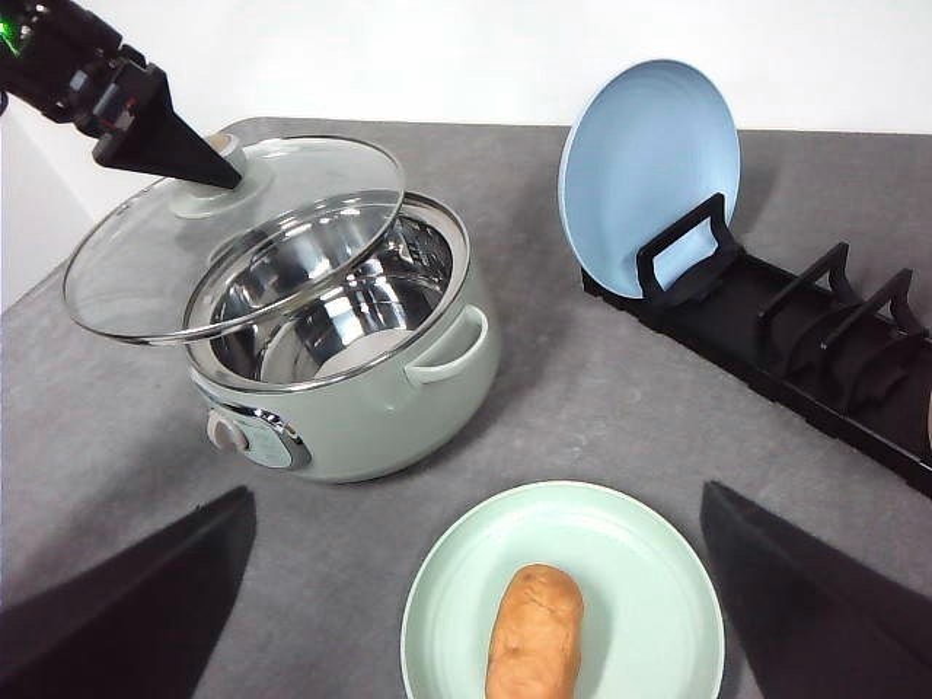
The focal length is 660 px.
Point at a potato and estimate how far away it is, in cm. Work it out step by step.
Pixel: (536, 632)
Edge pixels: (493, 629), (580, 635)
Apparent size = sqrt((580 - 493)^2 + (635 - 629)^2) = 87 px
Actual size ≈ 5.1 cm
Depth = focal length * actual size / apparent size = 660 * 5.1 / 87 = 38.7 cm
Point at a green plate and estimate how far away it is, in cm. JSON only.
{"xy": [641, 583], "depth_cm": 43.4}
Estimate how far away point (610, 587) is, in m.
0.438
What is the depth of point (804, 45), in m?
0.696
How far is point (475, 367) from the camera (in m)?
0.493
